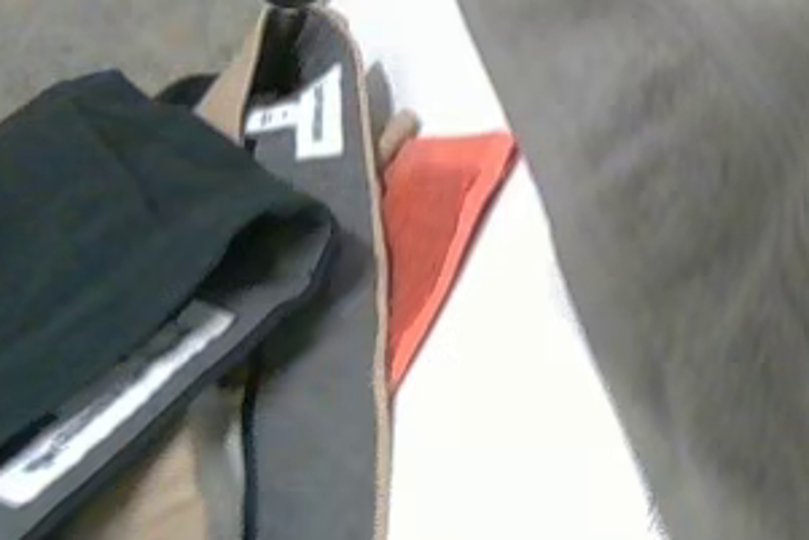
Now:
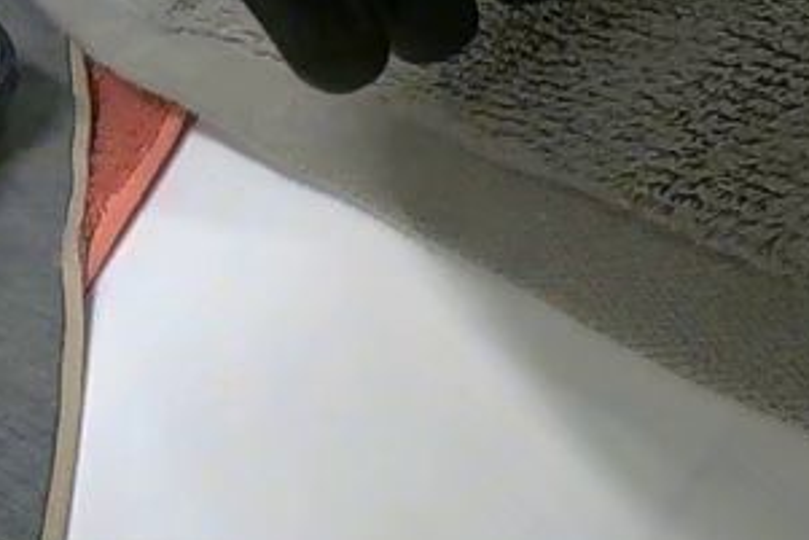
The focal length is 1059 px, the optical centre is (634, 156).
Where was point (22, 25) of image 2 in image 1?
[342, 202]
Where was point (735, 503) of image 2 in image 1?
out of view
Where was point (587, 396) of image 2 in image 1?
[728, 492]
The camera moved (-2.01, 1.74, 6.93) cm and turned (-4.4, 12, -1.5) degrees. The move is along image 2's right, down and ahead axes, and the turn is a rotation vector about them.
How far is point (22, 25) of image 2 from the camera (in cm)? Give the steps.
In image 1: (342, 202)
Lens distortion: small
With the camera's turn undone = (342, 202) rotated by (4.4, -12, 1.5) degrees = (85, 109)
Shift in y = 109 - 25 = 84 px
Pixels from centre = 109 - 156 = -47 px
Depth = (focal length * move down - pixels from centre * move ahead) / shift = (1059 * 1.74 - (-47) * 6.93) / 84 = (1842.66 - (-325.71)) / 84 = 2168.37 / 84 = 25.8 cm
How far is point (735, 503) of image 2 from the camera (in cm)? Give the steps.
In image 1: out of view, so can't triangulate
Depth ~ 11.7 cm
